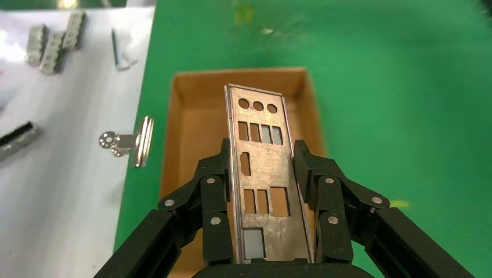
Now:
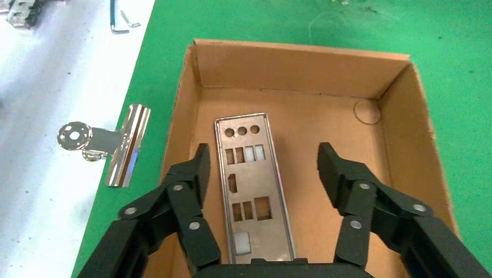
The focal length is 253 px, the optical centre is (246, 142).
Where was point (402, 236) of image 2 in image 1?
on the gripper
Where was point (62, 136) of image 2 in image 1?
[101, 140]
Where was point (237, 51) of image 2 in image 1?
[203, 77]
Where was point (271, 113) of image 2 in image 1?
hidden
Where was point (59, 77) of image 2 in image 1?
[82, 107]
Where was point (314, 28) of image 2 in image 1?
[257, 54]
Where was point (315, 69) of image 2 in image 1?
[253, 82]
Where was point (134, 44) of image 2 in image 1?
[134, 77]
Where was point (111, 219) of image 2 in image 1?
[137, 186]
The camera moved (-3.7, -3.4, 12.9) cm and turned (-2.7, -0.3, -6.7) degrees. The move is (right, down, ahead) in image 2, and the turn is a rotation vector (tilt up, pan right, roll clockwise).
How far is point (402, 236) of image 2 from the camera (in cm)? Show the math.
In image 1: it moves with the camera, so can't triangulate
Estimated depth ≈ 10.3 cm
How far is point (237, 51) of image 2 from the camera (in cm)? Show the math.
In image 1: (203, 77)
Lens distortion: small
Corrected for the turn = (203, 77) rotated by (2.7, 0.3, 6.7) degrees = (212, 60)
Parallax in x = 212 − 237 = -25 px
Pixels from centre = 212 − 246 = -34 px
Depth = (focal length × move right − pixels from centre × move ahead) / parallax = (253 × (-3.7) − (-34) × 12.9) / (-25) = (-936.1 − (-438.6)) / (-25) = -497.5 / (-25) = 19.9 cm
